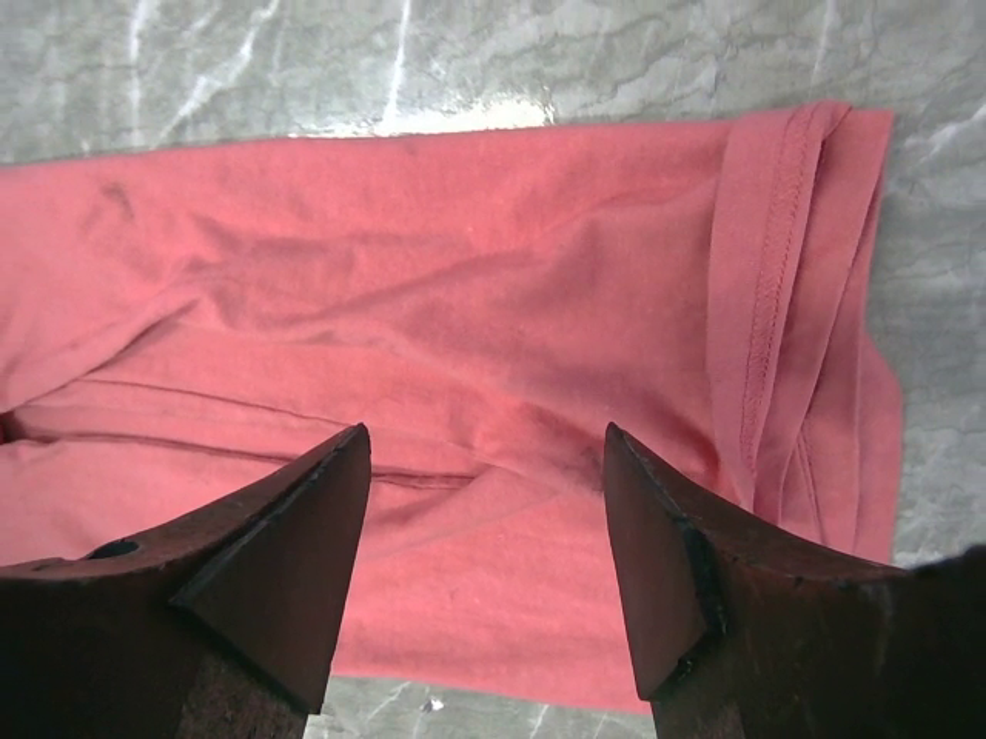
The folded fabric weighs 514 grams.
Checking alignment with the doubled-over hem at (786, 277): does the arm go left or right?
right
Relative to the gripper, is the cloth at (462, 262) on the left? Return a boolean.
True
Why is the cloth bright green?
The cloth isn't green; it is a pinkish red.
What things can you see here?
Fabric, a marbled surface, two gripper fingers
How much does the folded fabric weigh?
514 grams
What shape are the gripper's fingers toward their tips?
Tapered, narrowing to points
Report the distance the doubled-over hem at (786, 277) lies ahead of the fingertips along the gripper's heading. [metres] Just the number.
0.049
